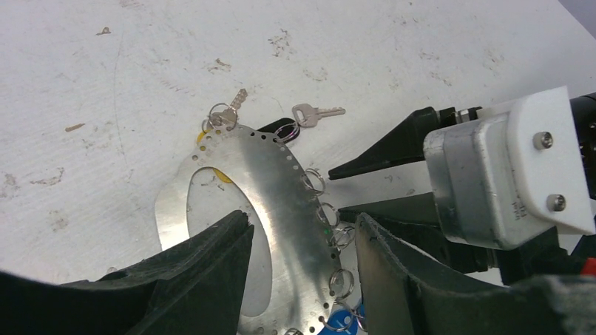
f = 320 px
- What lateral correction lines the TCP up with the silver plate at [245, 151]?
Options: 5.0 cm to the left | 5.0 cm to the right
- 5.0 cm to the left
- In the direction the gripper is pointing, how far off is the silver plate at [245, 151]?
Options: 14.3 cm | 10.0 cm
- 10.0 cm
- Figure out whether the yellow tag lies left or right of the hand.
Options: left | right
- left
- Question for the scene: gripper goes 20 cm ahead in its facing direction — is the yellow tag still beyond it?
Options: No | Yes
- No
